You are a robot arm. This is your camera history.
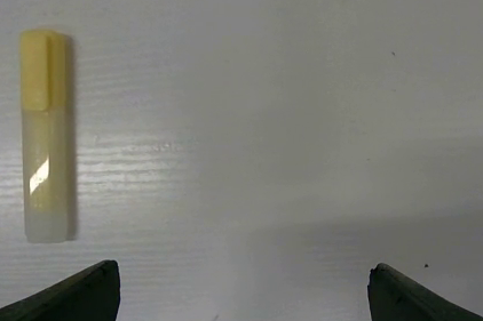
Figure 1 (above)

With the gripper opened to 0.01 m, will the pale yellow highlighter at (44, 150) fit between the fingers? No.
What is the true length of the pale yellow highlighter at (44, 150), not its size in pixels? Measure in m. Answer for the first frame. Around 0.117 m, longest side.
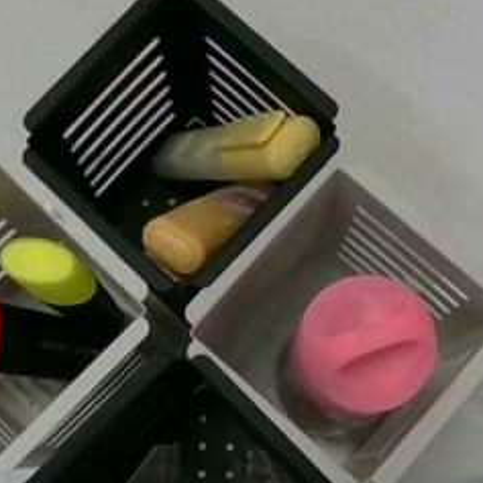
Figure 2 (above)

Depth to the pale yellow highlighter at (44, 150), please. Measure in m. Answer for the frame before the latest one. 0.247 m.
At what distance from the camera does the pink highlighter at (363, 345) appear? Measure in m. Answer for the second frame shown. That's 0.227 m.
